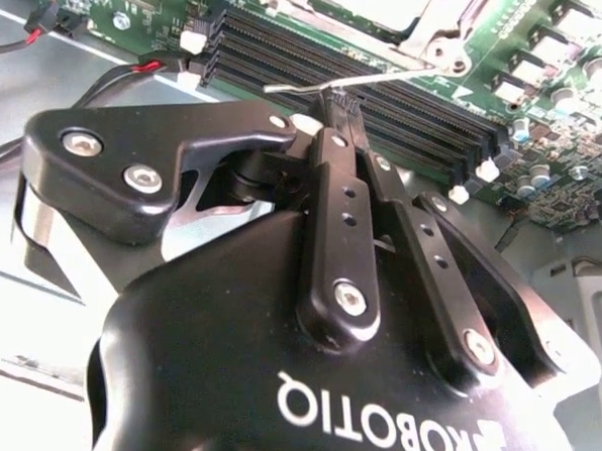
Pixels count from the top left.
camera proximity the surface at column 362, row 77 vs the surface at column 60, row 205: The surface at column 60, row 205
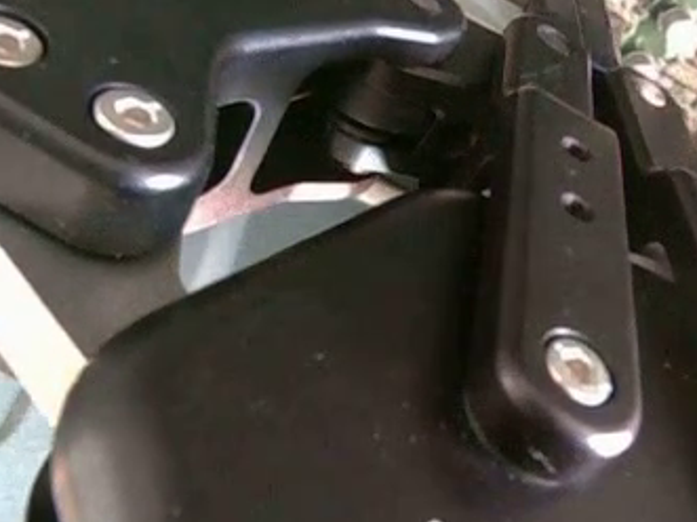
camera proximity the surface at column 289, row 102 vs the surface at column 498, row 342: The surface at column 498, row 342
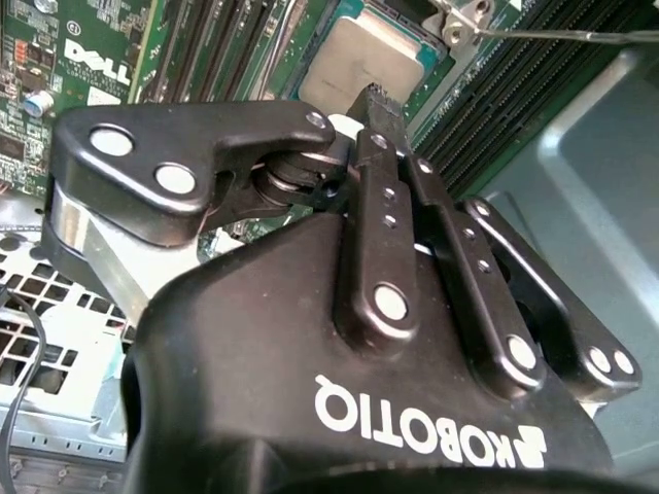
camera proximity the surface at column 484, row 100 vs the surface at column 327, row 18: The surface at column 327, row 18
